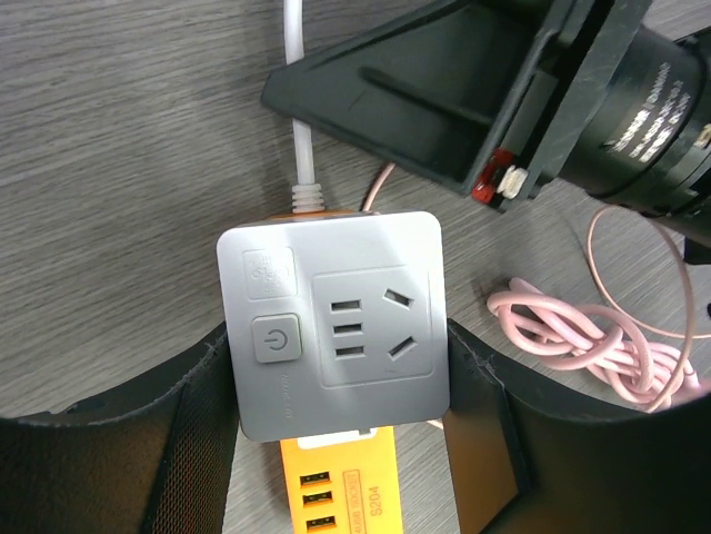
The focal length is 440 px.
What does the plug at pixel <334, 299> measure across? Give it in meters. roughly 0.057 m
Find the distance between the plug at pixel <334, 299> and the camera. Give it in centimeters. roughly 11.4 cm
